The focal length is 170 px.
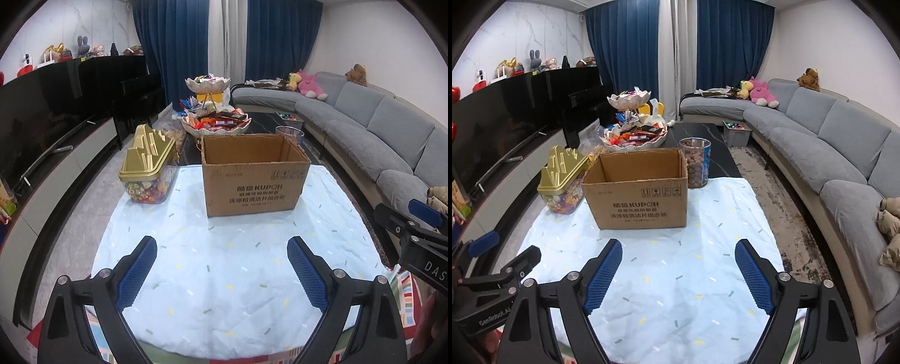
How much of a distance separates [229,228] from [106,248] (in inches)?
12.20

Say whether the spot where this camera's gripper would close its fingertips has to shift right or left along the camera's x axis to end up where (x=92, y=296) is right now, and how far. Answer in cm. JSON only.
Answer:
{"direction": "left", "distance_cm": 5.6}

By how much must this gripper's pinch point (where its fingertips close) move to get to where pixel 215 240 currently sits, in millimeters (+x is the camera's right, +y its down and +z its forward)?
(-15, 76, 241)

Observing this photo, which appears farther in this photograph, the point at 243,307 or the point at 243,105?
the point at 243,105

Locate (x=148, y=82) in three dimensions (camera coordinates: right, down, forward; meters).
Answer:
(-0.979, -1.422, 1.805)

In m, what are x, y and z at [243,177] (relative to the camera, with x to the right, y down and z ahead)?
(0.043, -0.025, 0.344)

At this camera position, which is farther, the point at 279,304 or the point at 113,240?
the point at 113,240

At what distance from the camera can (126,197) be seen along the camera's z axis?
471 millimetres

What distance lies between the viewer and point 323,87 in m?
1.860

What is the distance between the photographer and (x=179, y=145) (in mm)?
684

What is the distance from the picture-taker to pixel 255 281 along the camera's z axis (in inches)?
11.62

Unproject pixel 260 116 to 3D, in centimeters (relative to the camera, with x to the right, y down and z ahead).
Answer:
(25.6, -49.5, 106.2)

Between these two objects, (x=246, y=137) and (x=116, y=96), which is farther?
(x=116, y=96)

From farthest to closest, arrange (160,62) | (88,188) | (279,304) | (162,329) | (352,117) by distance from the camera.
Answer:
(160,62)
(352,117)
(88,188)
(279,304)
(162,329)

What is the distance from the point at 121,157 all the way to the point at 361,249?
1893mm

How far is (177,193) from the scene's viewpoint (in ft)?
1.595

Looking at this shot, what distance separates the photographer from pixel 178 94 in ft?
7.551

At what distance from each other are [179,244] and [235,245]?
4.83 inches

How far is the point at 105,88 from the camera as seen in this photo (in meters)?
1.214

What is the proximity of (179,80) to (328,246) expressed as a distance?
8.906 ft

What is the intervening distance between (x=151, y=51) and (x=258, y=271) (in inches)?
120.00

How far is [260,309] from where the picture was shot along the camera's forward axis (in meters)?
0.251

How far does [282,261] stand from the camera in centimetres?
32.7

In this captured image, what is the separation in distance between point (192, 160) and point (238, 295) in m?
0.486

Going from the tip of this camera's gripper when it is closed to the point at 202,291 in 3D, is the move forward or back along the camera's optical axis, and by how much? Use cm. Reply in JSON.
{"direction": "forward", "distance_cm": 15.0}

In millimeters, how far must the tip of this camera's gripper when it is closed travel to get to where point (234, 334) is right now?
227

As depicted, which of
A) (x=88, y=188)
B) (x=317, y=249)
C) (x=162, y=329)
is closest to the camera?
(x=162, y=329)
